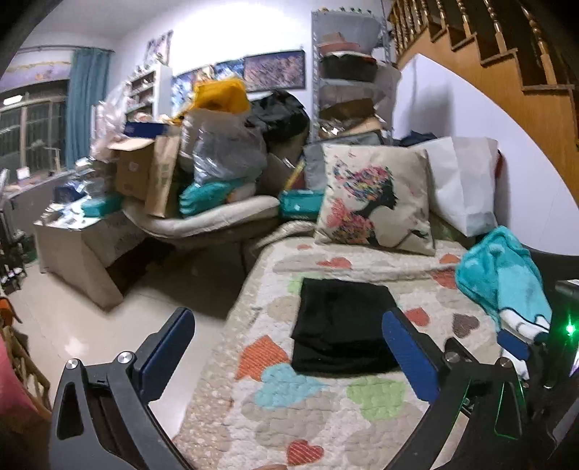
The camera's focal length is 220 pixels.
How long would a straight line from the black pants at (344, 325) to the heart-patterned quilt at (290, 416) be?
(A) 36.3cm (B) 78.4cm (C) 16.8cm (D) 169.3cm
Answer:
(C) 16.8cm
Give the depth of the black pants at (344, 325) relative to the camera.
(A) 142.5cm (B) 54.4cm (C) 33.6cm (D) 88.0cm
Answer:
(C) 33.6cm
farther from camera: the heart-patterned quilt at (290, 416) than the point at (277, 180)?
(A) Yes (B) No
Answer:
(B) No
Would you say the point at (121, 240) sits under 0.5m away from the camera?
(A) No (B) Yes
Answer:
(A) No
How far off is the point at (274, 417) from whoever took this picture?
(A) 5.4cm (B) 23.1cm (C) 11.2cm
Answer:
(B) 23.1cm
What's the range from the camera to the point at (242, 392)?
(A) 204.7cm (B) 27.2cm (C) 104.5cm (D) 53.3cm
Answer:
(B) 27.2cm
